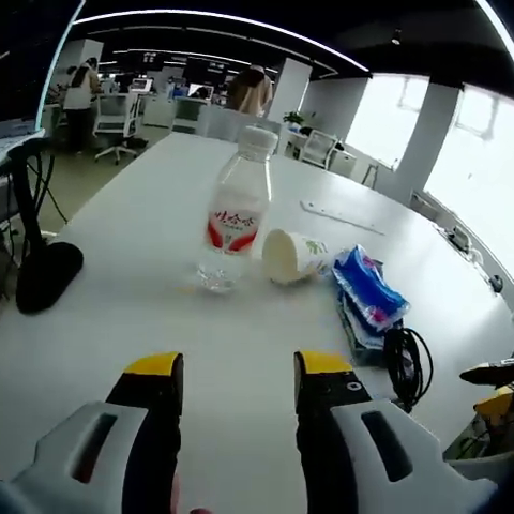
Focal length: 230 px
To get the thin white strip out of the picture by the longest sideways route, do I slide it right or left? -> left
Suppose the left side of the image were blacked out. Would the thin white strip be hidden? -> no
